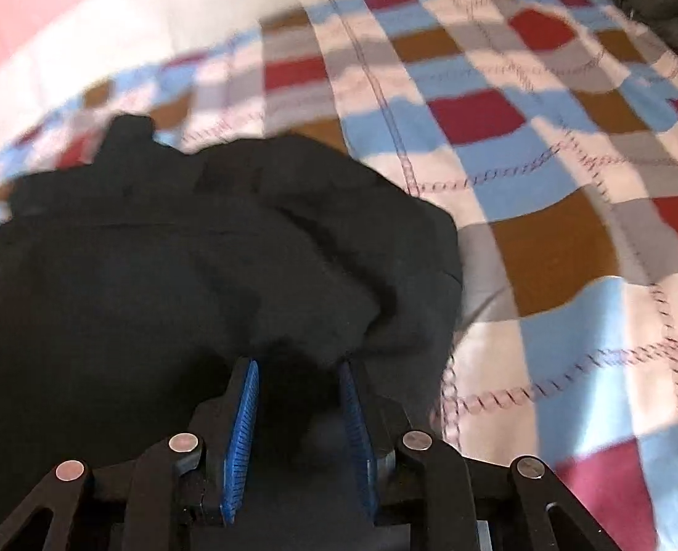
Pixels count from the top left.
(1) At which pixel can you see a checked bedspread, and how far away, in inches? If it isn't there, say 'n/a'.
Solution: (606,230), 7.2 inches
